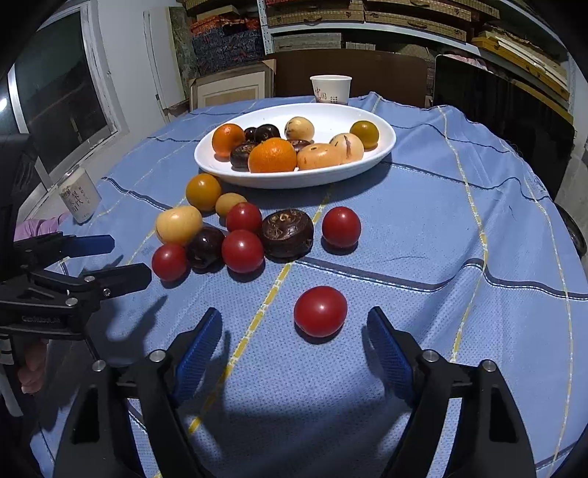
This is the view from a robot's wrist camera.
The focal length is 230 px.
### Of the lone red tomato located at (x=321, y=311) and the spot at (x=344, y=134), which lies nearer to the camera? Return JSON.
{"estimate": "lone red tomato located at (x=321, y=311)"}

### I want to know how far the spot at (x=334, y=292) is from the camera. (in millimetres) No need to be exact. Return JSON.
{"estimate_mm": 123}

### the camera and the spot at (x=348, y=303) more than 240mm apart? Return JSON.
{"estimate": false}

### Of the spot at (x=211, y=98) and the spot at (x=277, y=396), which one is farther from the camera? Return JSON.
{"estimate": "spot at (x=211, y=98)"}

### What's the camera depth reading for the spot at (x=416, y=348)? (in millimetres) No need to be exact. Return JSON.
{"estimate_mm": 74}

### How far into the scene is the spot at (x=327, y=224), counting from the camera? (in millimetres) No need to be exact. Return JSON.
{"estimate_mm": 157}

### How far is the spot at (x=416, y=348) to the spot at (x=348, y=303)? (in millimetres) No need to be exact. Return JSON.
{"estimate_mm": 69}

